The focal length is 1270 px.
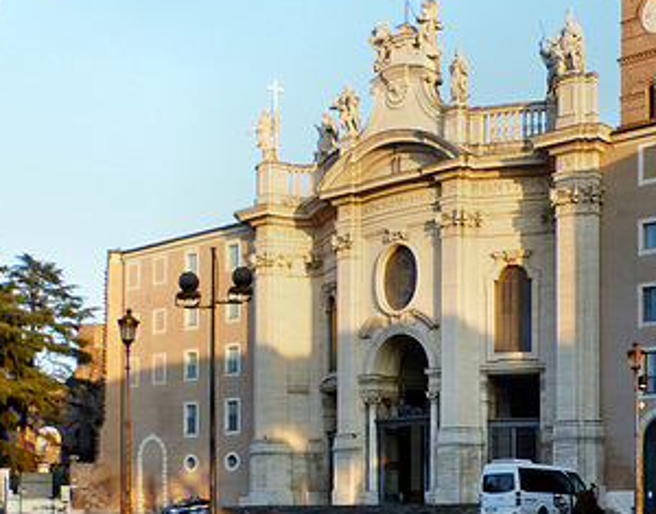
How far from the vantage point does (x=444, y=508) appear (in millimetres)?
42981

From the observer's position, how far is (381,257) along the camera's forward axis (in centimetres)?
5077

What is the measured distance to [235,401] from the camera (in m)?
58.5

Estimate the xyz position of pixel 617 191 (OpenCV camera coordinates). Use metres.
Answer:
(10.13, -2.29, 43.84)

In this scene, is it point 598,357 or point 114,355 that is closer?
point 598,357

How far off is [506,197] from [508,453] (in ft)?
31.4

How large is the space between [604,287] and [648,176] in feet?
13.7

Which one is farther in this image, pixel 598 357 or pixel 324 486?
pixel 324 486

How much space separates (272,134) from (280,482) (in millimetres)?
15319

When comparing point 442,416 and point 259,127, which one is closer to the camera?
point 442,416

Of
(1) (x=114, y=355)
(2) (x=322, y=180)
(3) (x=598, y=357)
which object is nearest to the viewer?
(3) (x=598, y=357)

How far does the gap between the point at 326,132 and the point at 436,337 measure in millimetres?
12650

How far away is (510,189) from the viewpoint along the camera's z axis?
47441mm

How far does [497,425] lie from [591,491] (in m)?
30.9

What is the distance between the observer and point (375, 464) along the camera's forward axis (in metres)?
50.2

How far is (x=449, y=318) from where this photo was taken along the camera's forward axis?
47.2m

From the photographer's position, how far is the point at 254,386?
2173 inches

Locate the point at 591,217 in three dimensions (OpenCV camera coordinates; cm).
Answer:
(928, -138, 4418)

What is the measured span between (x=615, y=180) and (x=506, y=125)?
5.76m

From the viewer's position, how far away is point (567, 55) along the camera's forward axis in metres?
45.9

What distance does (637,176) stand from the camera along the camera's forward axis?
43285 mm

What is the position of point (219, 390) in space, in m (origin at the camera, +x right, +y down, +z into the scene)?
(-5.07, 6.27, 59.75)

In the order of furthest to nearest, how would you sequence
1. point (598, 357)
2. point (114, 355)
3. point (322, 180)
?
point (114, 355), point (322, 180), point (598, 357)
